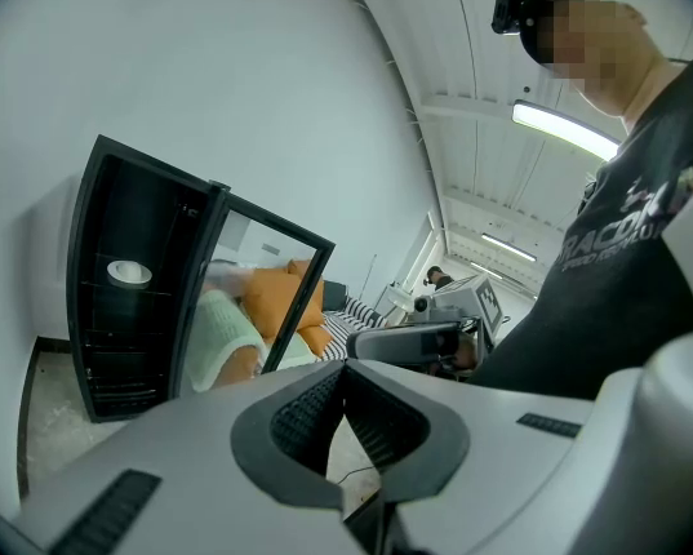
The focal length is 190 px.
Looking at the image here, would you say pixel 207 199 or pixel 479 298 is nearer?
pixel 479 298

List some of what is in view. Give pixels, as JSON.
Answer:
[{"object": "thin wire shelf", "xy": [116, 287]}]

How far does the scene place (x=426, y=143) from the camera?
2251mm

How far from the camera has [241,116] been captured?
757 mm

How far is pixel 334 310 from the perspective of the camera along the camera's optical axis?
2154mm

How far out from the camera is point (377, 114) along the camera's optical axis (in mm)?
1470

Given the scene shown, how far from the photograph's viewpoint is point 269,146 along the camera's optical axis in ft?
3.14

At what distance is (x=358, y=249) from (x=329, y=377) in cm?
209.3

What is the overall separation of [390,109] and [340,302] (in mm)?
2154

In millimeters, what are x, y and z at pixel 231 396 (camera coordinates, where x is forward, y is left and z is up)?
(64, 45, -48)

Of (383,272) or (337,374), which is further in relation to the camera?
(383,272)

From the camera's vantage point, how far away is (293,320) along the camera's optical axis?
646 mm

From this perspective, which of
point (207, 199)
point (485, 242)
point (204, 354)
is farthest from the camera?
point (485, 242)

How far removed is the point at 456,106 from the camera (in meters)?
1.44

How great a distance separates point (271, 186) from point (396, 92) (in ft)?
5.73

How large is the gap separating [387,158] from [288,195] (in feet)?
4.22

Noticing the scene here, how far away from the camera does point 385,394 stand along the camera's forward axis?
0.08 metres

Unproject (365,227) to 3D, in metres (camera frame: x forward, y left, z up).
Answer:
(2.072, -0.214, 0.541)
